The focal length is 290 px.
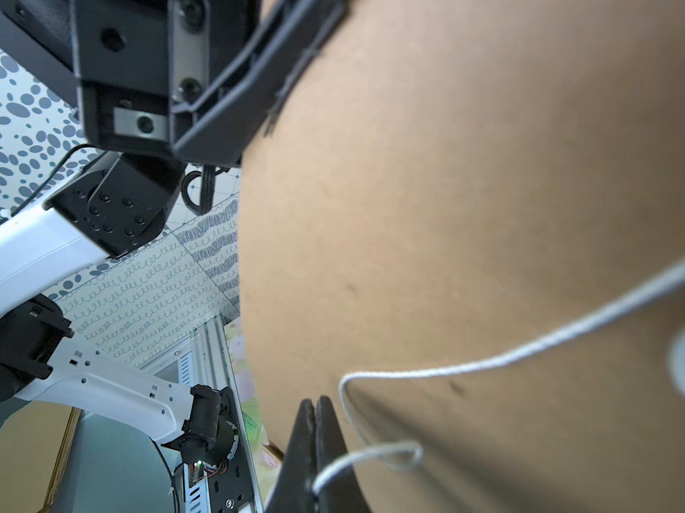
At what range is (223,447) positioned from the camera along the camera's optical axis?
476 millimetres

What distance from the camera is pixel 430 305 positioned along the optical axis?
65mm

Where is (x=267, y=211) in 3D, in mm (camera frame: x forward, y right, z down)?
(93, -25, -14)

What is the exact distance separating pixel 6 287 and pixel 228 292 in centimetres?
53.6

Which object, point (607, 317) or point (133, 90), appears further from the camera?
point (133, 90)

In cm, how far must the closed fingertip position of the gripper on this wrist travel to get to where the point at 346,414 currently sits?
1.7

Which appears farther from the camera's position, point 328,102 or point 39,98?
point 39,98

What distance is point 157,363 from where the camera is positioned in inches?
27.18

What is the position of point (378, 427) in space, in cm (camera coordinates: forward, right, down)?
(10.1, 1.1, 5.4)

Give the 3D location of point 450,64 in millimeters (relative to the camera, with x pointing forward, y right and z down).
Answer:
(45, 16, -27)

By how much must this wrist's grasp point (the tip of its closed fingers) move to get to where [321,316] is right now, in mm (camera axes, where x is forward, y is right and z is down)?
(-1, 3, -30)

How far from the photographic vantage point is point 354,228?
71 millimetres

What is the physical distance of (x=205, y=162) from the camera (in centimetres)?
9.6

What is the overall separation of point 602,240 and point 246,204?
3.63 inches

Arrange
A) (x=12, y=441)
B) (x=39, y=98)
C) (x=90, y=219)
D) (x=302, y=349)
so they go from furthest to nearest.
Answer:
1. (x=12, y=441)
2. (x=39, y=98)
3. (x=90, y=219)
4. (x=302, y=349)

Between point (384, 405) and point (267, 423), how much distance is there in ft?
0.288

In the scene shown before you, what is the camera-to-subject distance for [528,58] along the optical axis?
0.132 ft

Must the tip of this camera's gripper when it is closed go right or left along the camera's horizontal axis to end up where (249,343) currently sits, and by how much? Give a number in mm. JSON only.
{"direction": "left", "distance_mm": 34}

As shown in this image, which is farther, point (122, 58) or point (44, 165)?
point (44, 165)

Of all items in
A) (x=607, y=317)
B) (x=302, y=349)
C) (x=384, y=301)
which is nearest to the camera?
(x=607, y=317)

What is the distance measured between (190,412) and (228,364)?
0.720 feet

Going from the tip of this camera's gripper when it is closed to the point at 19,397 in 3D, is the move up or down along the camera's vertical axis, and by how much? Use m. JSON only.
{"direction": "down", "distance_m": 0.087}

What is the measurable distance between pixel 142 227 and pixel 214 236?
47.3 centimetres

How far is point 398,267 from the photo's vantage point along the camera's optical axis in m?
0.066

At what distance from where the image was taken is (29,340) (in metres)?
0.261

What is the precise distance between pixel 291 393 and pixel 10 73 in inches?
23.34

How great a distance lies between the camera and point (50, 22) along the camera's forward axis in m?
0.121
